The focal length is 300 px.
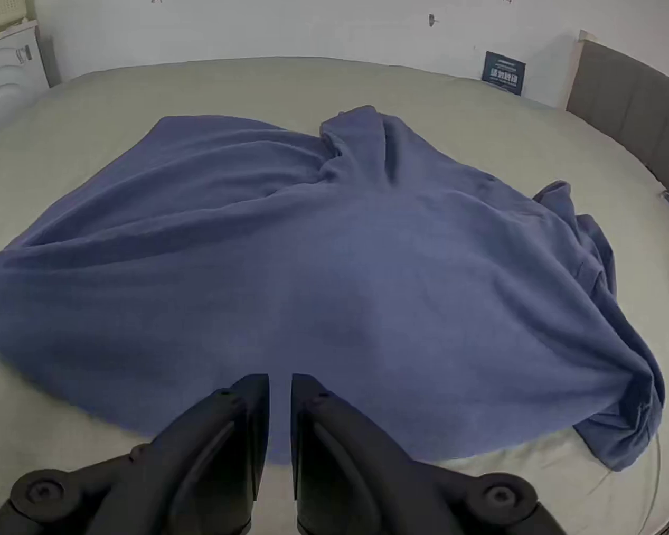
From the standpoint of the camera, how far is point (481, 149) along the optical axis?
388mm

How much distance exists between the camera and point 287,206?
9.27 inches

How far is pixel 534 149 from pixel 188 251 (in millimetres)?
550

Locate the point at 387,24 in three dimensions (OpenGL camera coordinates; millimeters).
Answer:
(215, 786, -771)

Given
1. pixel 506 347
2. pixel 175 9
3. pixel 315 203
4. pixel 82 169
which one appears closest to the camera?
pixel 506 347

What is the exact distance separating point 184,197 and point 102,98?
58.6 centimetres

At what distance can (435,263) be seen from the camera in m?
0.232

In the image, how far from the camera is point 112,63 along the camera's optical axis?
79.7 centimetres

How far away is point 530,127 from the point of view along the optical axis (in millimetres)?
522

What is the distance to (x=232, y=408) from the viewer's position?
7.9 cm

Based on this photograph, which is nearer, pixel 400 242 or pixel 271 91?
pixel 400 242

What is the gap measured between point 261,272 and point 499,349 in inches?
7.17

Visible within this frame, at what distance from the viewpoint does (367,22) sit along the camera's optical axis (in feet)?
2.521

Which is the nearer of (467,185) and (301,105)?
(467,185)

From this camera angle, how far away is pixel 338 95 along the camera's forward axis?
0.486 meters

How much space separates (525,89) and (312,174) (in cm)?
113.1

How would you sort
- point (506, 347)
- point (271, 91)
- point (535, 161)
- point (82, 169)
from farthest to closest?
point (271, 91)
point (535, 161)
point (82, 169)
point (506, 347)

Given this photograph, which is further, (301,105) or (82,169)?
(301,105)

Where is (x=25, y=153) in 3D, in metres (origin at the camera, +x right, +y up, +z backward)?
(-0.536, 0.195, -0.302)

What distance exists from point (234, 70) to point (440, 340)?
777mm

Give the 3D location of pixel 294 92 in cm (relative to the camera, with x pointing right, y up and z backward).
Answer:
(-6.3, 31.7, -48.1)

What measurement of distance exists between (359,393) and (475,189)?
0.782ft

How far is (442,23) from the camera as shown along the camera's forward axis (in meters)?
0.751
